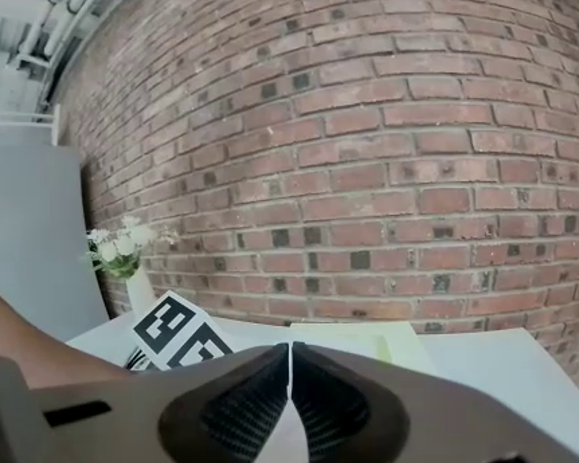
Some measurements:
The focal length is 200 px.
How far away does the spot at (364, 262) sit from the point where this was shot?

Around 40.7 cm.

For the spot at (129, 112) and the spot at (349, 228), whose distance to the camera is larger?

The spot at (129, 112).

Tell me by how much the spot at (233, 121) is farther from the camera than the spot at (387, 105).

Around 11.5 cm.

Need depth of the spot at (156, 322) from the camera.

Around 16.4 cm.

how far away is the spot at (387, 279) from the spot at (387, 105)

Around 35.8 cm.

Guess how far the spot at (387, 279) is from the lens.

Around 39.4 cm.

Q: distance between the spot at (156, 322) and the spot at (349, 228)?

Around 36.4 cm.

